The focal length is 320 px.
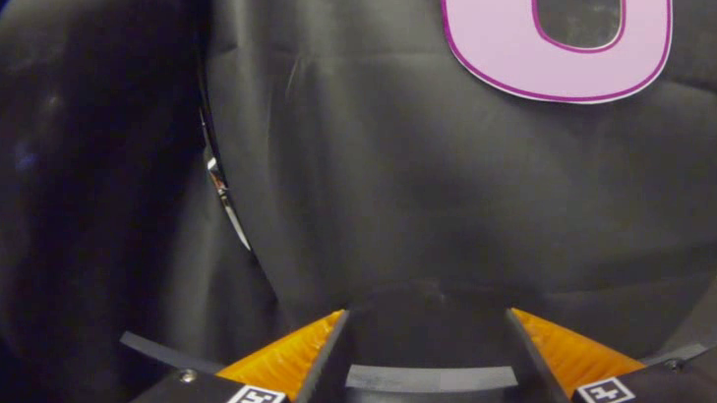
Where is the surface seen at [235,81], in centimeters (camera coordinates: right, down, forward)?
(-13.0, -13.3, 28.8)

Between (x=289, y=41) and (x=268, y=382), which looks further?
(x=289, y=41)

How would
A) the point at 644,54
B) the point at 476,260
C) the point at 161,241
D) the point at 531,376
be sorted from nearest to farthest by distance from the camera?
the point at 531,376 → the point at 644,54 → the point at 161,241 → the point at 476,260

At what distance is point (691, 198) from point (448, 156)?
32.5 centimetres

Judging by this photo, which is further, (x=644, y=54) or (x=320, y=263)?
(x=320, y=263)

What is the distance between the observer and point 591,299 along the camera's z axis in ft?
1.061

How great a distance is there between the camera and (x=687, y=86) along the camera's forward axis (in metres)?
0.180

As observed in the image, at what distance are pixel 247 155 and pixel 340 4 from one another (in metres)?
0.198

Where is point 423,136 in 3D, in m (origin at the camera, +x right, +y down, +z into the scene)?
(0.064, -0.075, 0.313)

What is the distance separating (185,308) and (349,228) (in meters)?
0.223

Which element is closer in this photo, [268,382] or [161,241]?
[268,382]

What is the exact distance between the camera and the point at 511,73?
25.6 centimetres

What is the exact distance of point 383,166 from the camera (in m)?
0.335

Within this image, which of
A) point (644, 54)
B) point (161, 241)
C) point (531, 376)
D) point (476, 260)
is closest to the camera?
point (531, 376)

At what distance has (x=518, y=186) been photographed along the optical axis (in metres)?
0.308

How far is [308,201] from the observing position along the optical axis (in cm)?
35.5

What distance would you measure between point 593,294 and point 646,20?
0.387m

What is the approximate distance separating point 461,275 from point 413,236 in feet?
0.273

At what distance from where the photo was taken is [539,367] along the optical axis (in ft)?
0.283

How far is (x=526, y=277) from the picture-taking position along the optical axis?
1.130ft

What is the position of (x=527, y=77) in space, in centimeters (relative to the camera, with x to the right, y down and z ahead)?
(15.4, -13.7, 25.2)

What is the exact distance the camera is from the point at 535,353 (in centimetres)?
9.6

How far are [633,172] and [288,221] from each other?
1.282 feet
